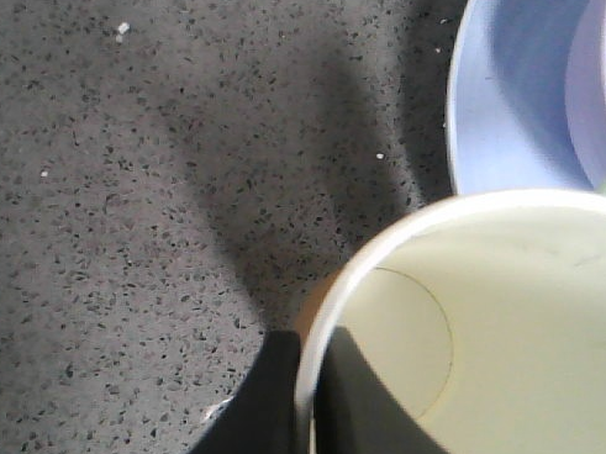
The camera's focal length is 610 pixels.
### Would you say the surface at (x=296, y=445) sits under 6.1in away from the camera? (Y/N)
Y

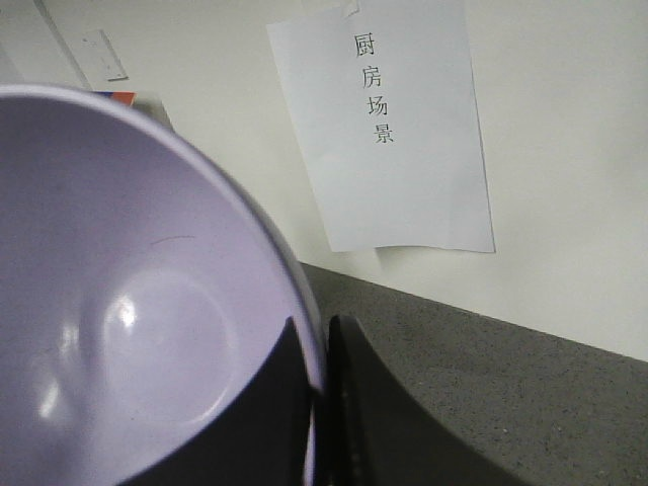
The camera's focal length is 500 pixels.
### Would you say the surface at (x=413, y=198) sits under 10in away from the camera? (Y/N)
N

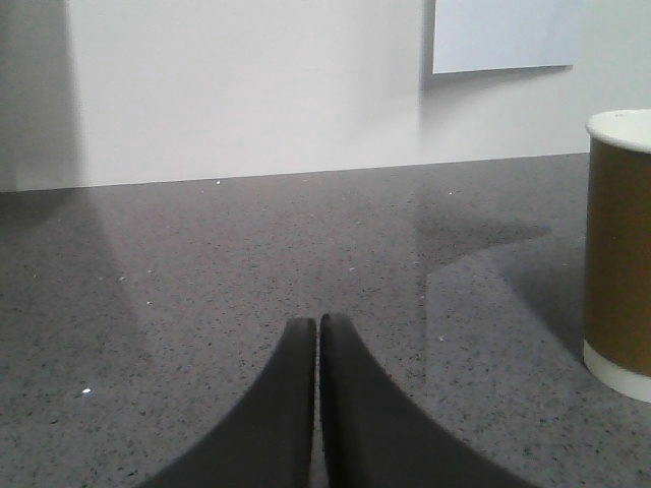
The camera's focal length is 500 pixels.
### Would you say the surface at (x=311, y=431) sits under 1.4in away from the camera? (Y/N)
N

